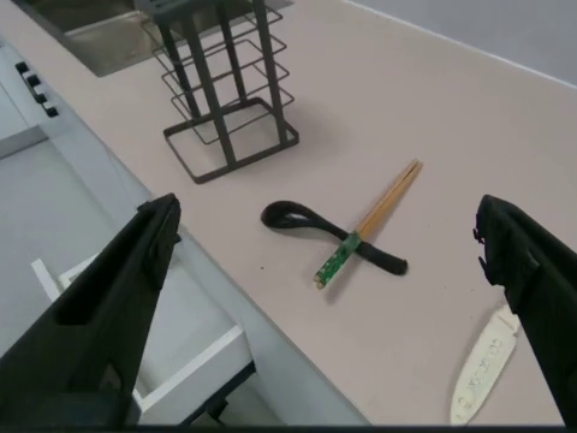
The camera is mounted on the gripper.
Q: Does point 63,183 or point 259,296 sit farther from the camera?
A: point 63,183
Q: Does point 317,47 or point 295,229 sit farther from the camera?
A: point 317,47
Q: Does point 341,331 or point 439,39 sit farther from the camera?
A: point 439,39
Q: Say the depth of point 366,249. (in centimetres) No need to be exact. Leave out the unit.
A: 40
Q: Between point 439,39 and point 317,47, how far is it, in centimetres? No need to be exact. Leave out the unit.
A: 22
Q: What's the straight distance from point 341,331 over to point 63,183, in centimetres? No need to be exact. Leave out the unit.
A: 144
